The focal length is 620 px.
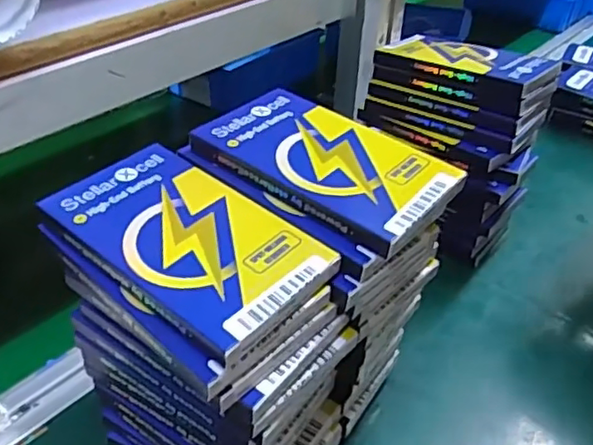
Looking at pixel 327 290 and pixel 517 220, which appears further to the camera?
pixel 517 220

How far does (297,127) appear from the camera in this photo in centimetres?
35.6

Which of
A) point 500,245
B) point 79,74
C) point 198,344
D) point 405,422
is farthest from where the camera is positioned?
point 500,245

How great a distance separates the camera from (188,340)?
267mm

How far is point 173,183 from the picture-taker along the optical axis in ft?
1.076

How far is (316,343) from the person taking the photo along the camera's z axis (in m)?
0.306

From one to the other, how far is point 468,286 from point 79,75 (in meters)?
0.358

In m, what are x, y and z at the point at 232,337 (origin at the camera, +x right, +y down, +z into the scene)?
(-0.027, 0.048, 0.257)

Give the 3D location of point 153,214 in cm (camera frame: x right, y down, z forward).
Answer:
(-7.1, -0.4, 30.9)

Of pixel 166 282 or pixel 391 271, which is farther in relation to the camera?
pixel 391 271

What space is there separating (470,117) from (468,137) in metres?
0.016

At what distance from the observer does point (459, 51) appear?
1.732ft

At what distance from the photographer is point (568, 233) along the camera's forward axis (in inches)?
23.45

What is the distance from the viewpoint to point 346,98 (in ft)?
1.894

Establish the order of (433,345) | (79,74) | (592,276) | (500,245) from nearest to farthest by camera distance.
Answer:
(79,74) → (433,345) → (592,276) → (500,245)

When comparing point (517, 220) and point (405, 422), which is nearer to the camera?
point (405, 422)

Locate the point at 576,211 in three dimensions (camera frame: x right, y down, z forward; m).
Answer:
(0.284, -0.011, 0.630)

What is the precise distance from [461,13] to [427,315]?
1.894 ft

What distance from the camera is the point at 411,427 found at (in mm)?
422

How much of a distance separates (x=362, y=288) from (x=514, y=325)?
0.242 metres

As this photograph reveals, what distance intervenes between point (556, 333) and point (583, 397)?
5.2cm

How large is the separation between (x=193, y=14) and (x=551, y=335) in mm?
356

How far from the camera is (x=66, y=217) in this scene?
30.4 cm
